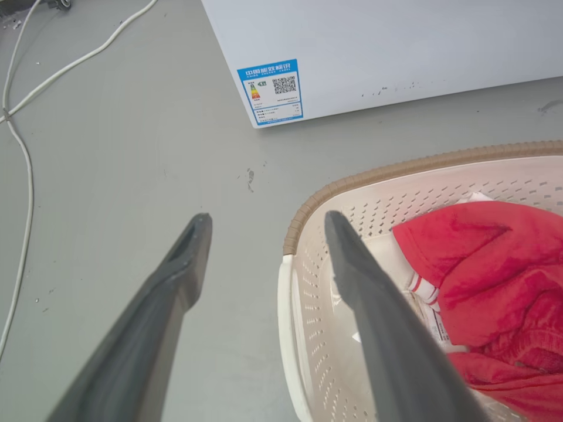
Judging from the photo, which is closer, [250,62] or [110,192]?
[250,62]

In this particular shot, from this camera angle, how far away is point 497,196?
288mm

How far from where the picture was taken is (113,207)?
0.47m

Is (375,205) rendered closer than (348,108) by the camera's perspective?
Yes

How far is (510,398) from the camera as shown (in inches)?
9.87

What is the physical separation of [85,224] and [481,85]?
640 millimetres

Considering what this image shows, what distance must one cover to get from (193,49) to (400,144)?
1.486 ft

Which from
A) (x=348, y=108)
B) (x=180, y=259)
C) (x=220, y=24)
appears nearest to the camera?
(x=180, y=259)

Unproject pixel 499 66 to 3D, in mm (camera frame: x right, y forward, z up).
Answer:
(276, 352, 183)

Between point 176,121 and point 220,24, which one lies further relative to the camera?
point 176,121

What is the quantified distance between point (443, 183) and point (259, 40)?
23.3 cm

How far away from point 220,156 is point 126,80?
1.011 feet

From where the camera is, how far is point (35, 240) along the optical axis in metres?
0.48

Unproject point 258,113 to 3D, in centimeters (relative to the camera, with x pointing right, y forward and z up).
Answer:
(-3.3, 40.2, 13.7)

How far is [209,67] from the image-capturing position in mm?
547

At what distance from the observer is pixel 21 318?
1.425ft

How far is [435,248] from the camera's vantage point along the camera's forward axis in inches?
12.14

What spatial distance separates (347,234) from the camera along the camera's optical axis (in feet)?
0.30

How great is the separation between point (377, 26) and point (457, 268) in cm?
25.7

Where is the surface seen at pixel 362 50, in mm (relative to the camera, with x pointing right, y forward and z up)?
(89, 314, 179)

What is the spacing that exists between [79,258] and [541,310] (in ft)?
1.93

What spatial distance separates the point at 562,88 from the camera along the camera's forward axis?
401 mm

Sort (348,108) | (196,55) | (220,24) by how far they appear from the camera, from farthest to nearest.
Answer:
(196,55), (348,108), (220,24)
